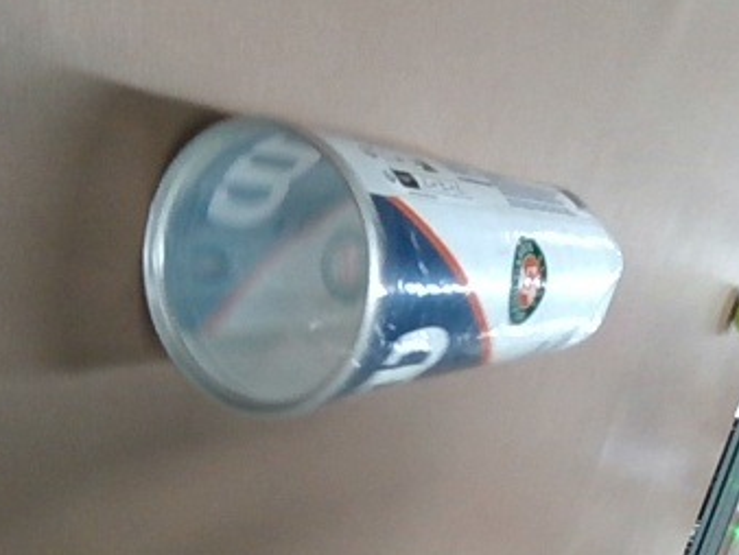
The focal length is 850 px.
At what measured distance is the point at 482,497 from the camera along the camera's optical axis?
51.1 centimetres

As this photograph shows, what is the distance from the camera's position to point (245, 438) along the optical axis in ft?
1.000

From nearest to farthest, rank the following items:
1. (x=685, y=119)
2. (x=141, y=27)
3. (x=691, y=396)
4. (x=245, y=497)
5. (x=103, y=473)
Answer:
(x=141, y=27) < (x=103, y=473) < (x=245, y=497) < (x=685, y=119) < (x=691, y=396)

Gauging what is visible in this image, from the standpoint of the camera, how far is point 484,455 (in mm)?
495

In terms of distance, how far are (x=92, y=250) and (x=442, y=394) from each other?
231mm

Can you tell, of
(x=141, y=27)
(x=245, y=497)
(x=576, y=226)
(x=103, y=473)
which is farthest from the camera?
(x=576, y=226)

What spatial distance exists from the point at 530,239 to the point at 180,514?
0.154m

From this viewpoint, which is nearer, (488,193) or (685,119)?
(488,193)

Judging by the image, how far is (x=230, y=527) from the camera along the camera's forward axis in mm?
312

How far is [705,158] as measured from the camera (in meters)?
0.696

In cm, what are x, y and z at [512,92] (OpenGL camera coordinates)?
(6.6, 8.3, -39.1)

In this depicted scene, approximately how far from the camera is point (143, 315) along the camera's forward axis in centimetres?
25.1

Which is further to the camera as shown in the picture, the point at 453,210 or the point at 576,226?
the point at 576,226

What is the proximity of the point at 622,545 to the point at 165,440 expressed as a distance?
782 millimetres

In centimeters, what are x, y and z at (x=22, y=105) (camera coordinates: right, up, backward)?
(-7.7, 3.8, -20.6)

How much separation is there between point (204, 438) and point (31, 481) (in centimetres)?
6.3

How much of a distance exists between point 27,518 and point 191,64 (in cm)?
13.1

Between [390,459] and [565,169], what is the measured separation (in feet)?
0.617

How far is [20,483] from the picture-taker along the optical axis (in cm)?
23.3

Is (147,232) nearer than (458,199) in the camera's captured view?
Yes

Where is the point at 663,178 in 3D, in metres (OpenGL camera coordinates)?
(0.218, 0.074, -0.620)

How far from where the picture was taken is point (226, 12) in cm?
24.5

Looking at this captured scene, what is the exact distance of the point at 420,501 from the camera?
1.446 ft
